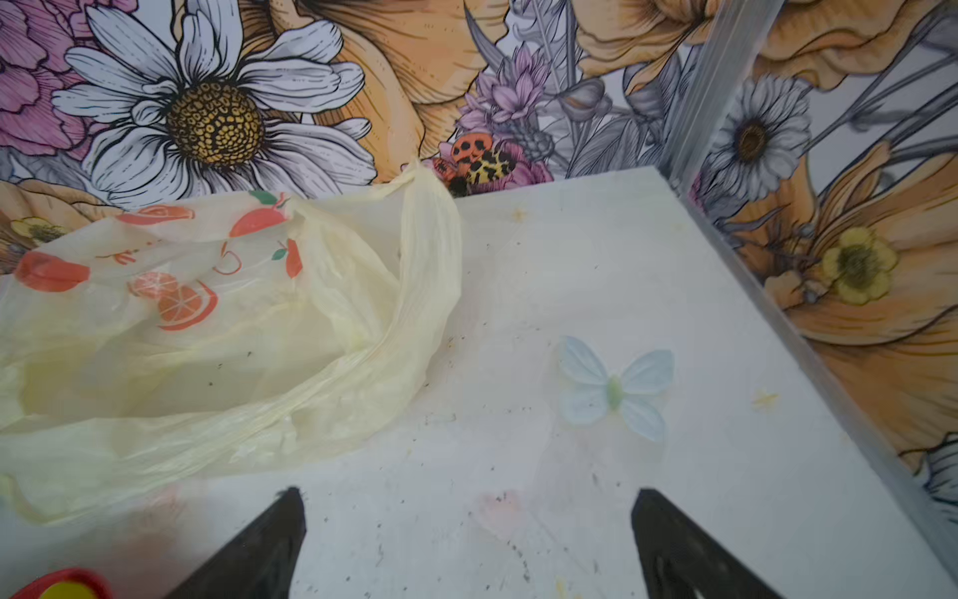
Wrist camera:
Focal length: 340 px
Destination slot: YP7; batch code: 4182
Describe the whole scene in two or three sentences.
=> A thin, pale-yellow plastic bag with fruit prints lies open on a white surface marked with small specks and a faded butterfly picture. Behind and to the right are panels covered in large illustrated flowers. Two dark gripper fingers reach in from the bottom edge, and part of a red and yellow object shows in the lower left corner.
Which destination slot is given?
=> YP7
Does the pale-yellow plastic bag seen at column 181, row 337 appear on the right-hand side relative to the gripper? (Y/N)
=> N.
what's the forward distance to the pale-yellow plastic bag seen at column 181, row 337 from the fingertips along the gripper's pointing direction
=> 27.1 centimetres.
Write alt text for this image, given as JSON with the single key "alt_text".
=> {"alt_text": "A pale-yellow fruit-print plastic bag on a speckled white surface with a butterfly picture, in front of floral panels, with two dark gripper fingers at the bottom."}
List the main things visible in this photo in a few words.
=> Plastic bag, white surface, floral backdrop, gripper fingers, red-and-yellow object
